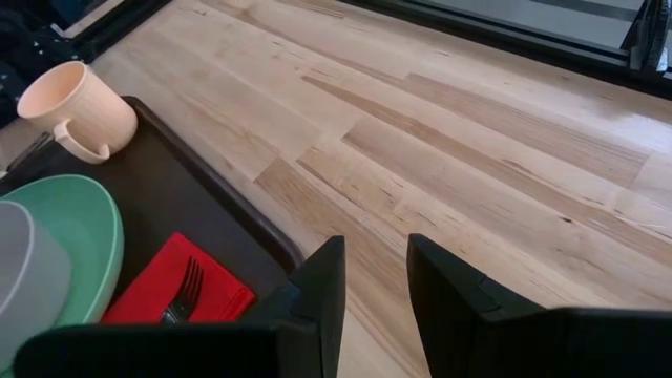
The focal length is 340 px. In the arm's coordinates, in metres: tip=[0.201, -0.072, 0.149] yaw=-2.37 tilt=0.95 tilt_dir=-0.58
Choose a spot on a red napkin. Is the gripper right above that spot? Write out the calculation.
Red napkin: at (227, 297)
Spot straight below the gripper: (425, 330)
Error right in the image: about -0.157 m
Error up in the image: about 0.031 m
Image right, in the arm's axes = (cos(yaw), sin(yaw)) = (cos(-2.37), sin(-2.37)) = (-0.717, -0.697)
Image up, in the arm's axes = (-sin(yaw), cos(yaw)) = (0.697, -0.717)
Move = error right * image right + error up * image up = -0.157 * (-0.717, -0.697) + 0.031 * (0.697, -0.717) = (0.134, 0.087) m
New position = tip + move = (0.201, -0.072) + (0.134, 0.087) = (0.335, 0.015) m
Distance to move = sqrt(0.134^2 + 0.087^2) = 0.160 m
Lined up (within 0.02 m)? 0.160 >= 0.02, so no
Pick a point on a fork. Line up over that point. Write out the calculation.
Fork: at (179, 311)
Spot straight below the gripper: (425, 330)
Error right in the image: about -0.203 m
Error up in the image: about 0.023 m
Image right, in the arm's axes = (cos(yaw), sin(yaw)) = (cos(-2.37), sin(-2.37)) = (-0.717, -0.697)
Image up, in the arm's axes = (-sin(yaw), cos(yaw)) = (0.697, -0.717)
Move = error right * image right + error up * image up = -0.203 * (-0.717, -0.697) + 0.023 * (0.697, -0.717) = (0.162, 0.125) m
New position = tip + move = (0.201, -0.072) + (0.162, 0.125) = (0.363, 0.053) m
Distance to move = sqrt(0.162^2 + 0.125^2) = 0.205 m
Lined up to begin with (within 0.02 m)? 0.205 >= 0.02, so no
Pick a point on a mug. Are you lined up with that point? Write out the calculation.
Mug: at (70, 105)
Spot straight below the gripper: (425, 330)
Error right in the image: about -0.334 m
Error up in the image: about 0.225 m
Image right, in the arm's axes = (cos(yaw), sin(yaw)) = (cos(-2.37), sin(-2.37)) = (-0.717, -0.697)
Image up, in the arm's axes = (-sin(yaw), cos(yaw)) = (0.697, -0.717)
Move = error right * image right + error up * image up = -0.334 * (-0.717, -0.697) + 0.225 * (0.697, -0.717) = (0.396, 0.071) m
New position = tip + move = (0.201, -0.072) + (0.396, 0.071) = (0.597, -0.001) m
Distance to move = sqrt(0.396^2 + 0.071^2) = 0.402 m
Lined up (within 0.02 m)? 0.402 >= 0.02, so no
